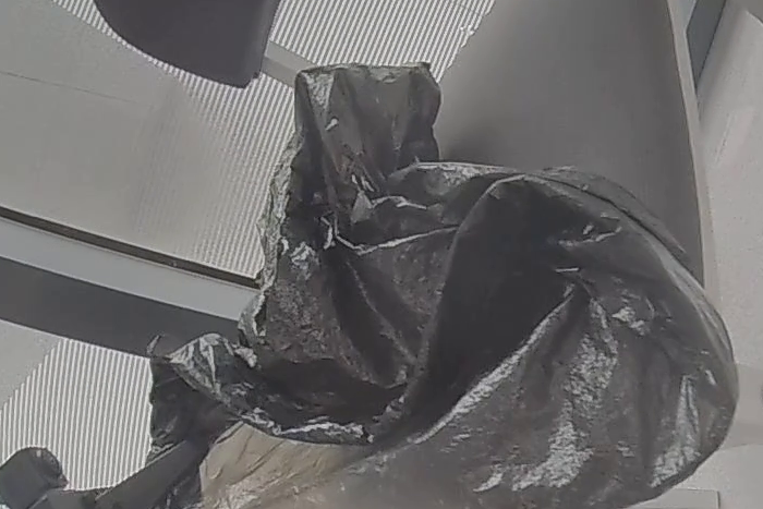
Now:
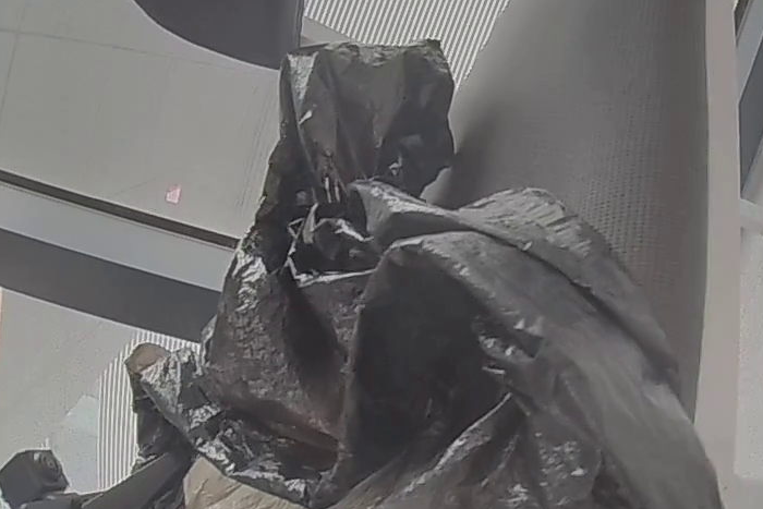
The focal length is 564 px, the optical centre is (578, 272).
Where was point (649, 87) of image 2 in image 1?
[639, 95]
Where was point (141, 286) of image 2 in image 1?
[88, 302]
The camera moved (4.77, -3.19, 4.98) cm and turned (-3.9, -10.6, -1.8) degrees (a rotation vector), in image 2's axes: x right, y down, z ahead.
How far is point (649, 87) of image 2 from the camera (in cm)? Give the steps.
Same point in image 1: (639, 95)
Lens distortion: small
Corrected for the turn = (639, 95) rotated by (3.9, 10.6, 1.8) degrees = (758, 48)
Shift in x = 758 - 649 = 109 px
Pixels from centre = 758 - 578 = 180 px
Depth = (focal length * move right - pixels from centre * move ahead) / shift = (564 * 4.77 - 180 * 4.98) / 109 = (2690.28 - 896.4) / 109 = 1793.88 / 109 = 16.5 cm
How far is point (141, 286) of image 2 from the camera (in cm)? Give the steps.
Same point in image 1: (88, 302)
Lens distortion: too large to triangulate
Depth by eye ~ 48.6 cm
